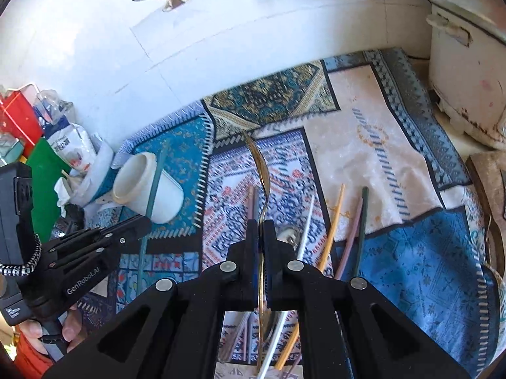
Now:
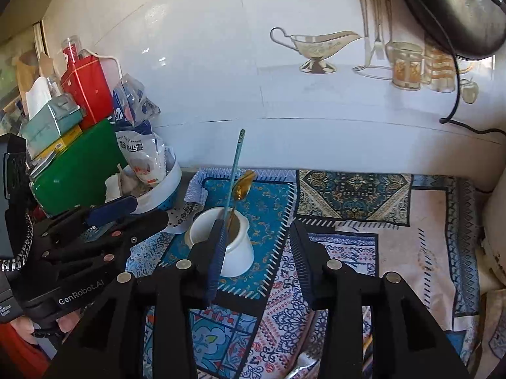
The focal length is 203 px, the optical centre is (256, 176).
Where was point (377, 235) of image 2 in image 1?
[302, 128]
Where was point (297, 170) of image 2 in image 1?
[201, 99]
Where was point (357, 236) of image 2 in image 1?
[280, 135]
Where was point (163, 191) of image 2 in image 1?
[98, 171]
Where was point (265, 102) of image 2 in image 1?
[147, 52]
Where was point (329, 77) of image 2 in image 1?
[189, 4]
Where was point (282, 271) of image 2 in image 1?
[211, 196]
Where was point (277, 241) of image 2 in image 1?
[201, 171]
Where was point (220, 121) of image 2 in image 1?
[122, 87]
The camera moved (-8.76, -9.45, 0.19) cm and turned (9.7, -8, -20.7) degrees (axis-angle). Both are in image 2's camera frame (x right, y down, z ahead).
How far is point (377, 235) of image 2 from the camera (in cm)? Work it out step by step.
Match in image 1: (302, 128)
Lens distortion: too large to triangulate
Depth ≈ 31.1 cm
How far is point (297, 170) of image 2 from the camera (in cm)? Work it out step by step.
Match in image 1: (201, 99)
Lens distortion: too large to triangulate
Depth ≈ 39.8 cm
